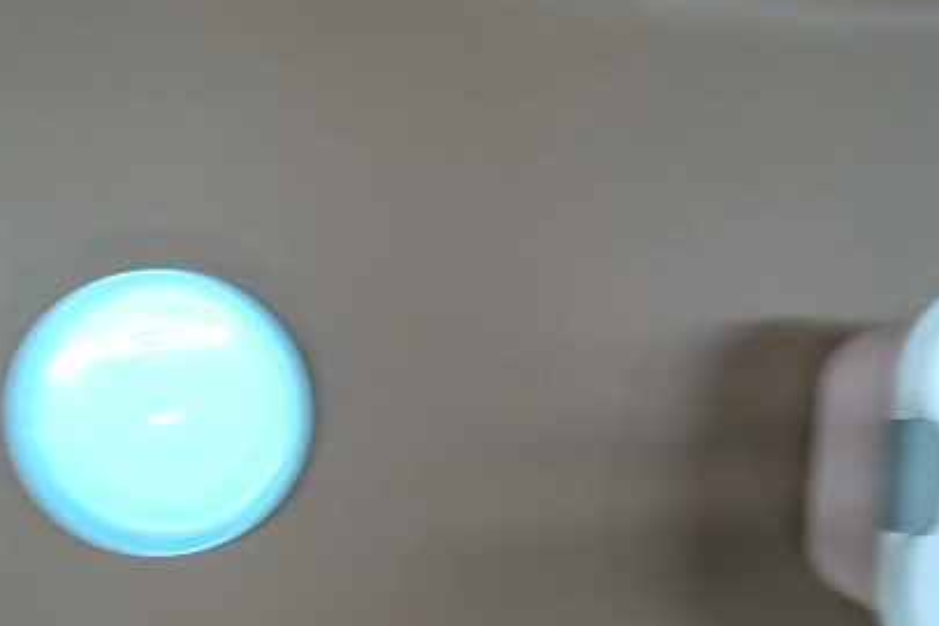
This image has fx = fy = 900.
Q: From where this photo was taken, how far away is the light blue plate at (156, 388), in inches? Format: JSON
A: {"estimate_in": 23.2}
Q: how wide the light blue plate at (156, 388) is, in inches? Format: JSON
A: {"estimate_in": 7.7}
